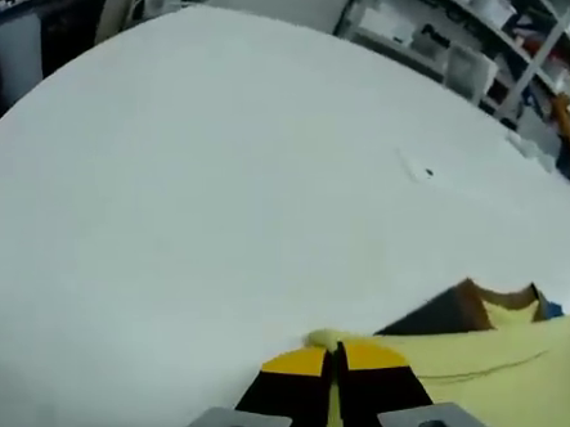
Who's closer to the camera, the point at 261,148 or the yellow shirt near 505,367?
yellow shirt near 505,367
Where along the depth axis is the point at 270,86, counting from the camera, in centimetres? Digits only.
30
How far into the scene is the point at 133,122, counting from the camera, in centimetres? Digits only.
20
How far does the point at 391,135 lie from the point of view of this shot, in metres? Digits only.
0.30
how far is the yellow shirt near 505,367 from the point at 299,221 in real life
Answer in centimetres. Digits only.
18
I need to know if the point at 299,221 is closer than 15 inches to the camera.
Yes.
